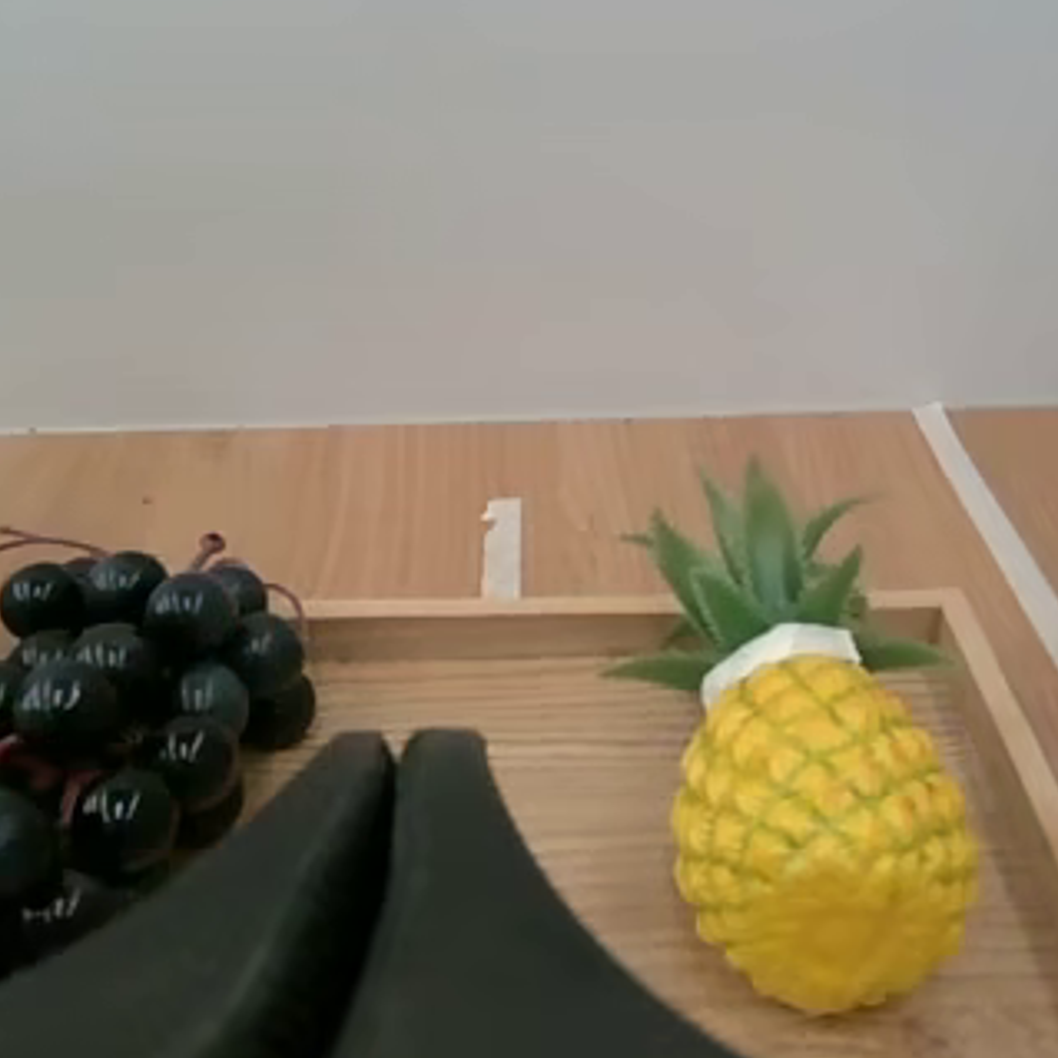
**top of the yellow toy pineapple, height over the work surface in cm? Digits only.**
6.6

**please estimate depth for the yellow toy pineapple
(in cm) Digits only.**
23.0

